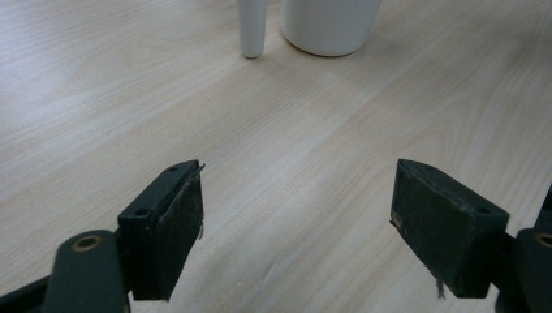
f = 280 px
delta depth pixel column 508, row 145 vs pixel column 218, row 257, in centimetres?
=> 6cm.
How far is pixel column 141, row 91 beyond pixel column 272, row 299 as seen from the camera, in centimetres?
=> 6cm.
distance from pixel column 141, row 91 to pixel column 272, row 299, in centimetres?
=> 15cm.
